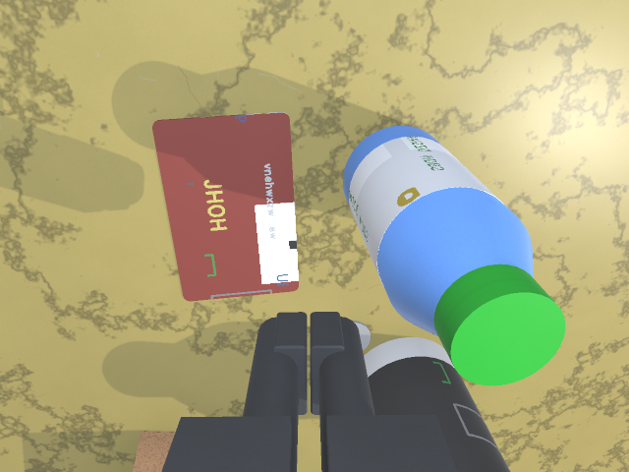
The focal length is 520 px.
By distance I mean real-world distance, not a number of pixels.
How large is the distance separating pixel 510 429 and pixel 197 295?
209mm

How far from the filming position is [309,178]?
0.732ft

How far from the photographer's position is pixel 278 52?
19.7 cm

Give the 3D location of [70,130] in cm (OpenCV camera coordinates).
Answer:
(-9.4, -4.1, 20.1)

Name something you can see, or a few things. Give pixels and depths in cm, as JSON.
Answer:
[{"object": "bottle", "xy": [451, 256], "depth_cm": 14.2}, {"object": "card", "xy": [230, 203], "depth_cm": 22.3}]

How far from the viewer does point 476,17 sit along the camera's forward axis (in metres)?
0.200

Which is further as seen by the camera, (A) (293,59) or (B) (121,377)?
(B) (121,377)

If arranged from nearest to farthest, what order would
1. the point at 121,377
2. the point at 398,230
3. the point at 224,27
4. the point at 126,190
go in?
the point at 398,230
the point at 224,27
the point at 126,190
the point at 121,377

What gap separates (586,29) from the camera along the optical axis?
8.18 inches

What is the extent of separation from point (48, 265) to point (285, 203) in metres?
0.107

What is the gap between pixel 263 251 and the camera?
0.236m

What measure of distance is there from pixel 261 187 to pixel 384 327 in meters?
0.100

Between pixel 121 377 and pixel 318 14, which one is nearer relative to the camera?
pixel 318 14

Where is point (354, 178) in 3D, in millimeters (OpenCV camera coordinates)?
(16, -23, 206)

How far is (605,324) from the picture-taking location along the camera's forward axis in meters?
0.285

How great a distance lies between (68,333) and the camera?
9.66 inches

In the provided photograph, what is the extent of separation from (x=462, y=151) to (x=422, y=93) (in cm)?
3.3

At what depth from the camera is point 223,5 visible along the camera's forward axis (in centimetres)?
18.8
